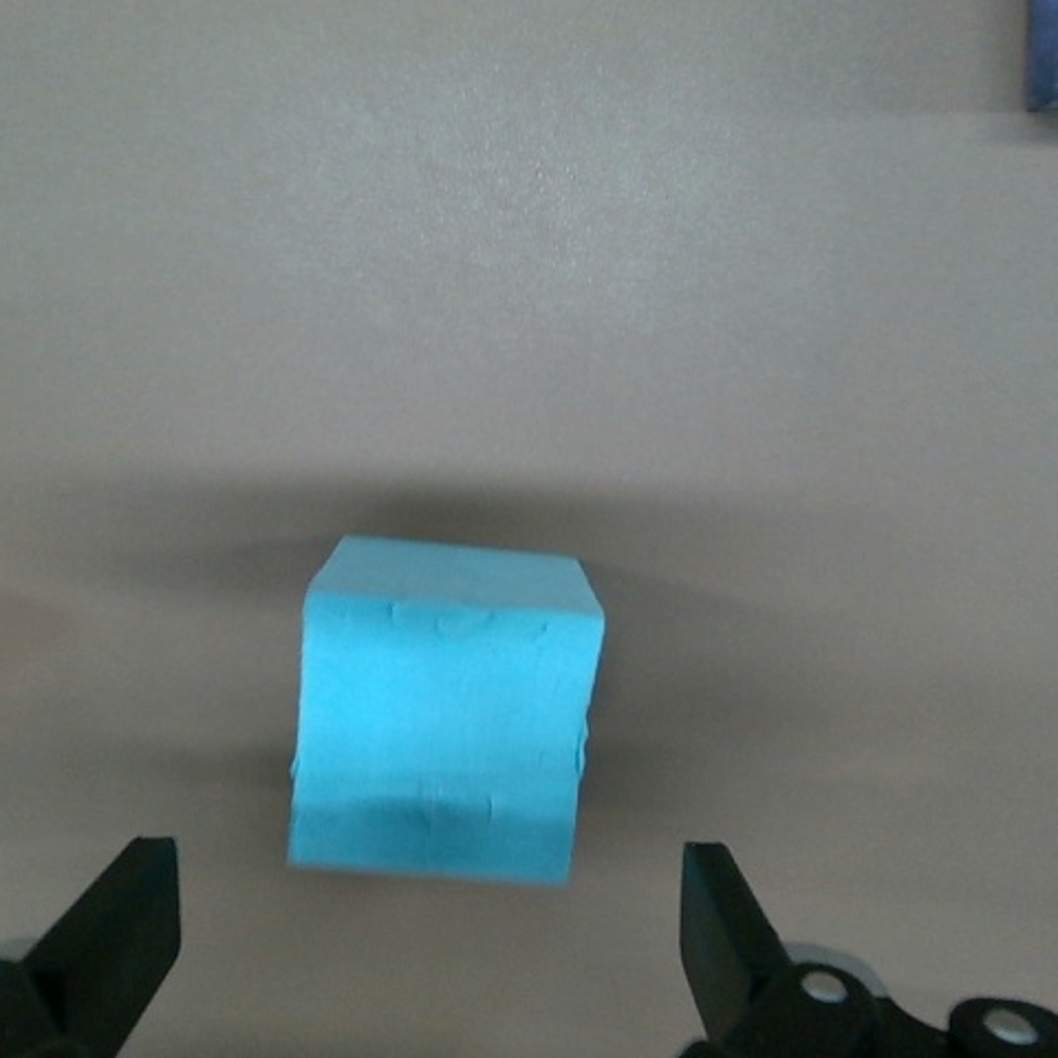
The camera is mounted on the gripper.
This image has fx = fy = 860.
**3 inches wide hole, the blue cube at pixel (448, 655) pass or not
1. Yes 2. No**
1. Yes

